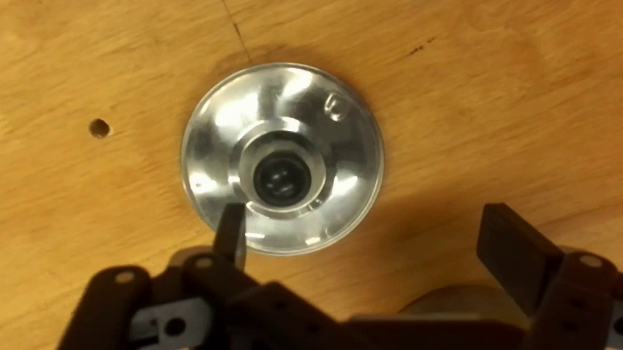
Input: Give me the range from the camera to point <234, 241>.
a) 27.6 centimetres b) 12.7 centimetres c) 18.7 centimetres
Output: b) 12.7 centimetres
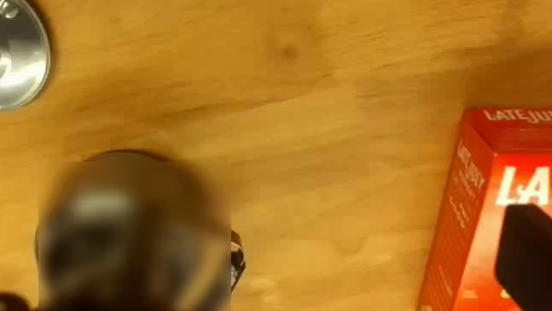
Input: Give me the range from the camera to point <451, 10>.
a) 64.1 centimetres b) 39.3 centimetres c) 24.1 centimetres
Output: b) 39.3 centimetres
